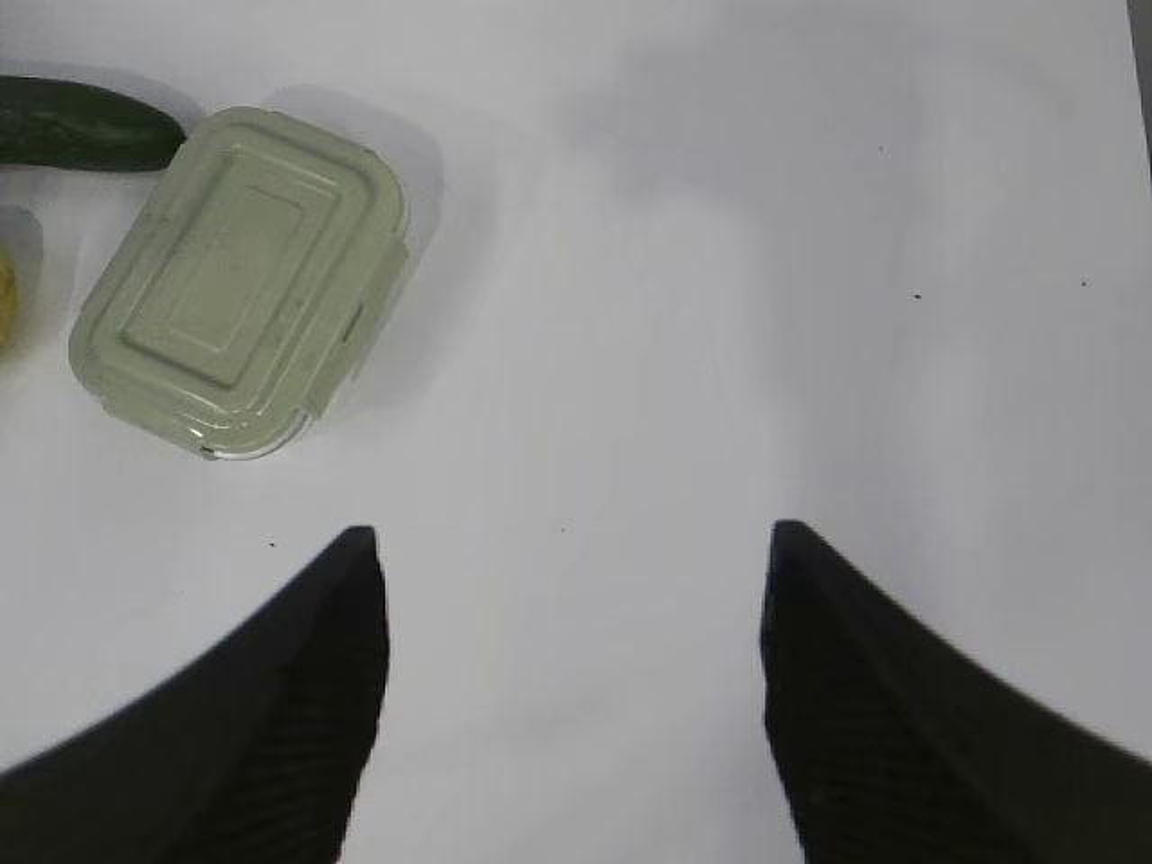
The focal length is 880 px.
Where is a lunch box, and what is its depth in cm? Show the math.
Position in the image: (243, 278)
Edge pixels: (159, 435), (342, 137)
Size in the image = sqrt((342 - 159)^2 + (435 - 137)^2) = 350 px
Real size ≈ 14.5 cm
Depth = focal length * real size / size in the image = 880 * 14.5 / 350 = 36.5 cm
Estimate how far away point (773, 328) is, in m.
0.42
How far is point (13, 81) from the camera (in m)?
0.41
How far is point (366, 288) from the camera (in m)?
0.37
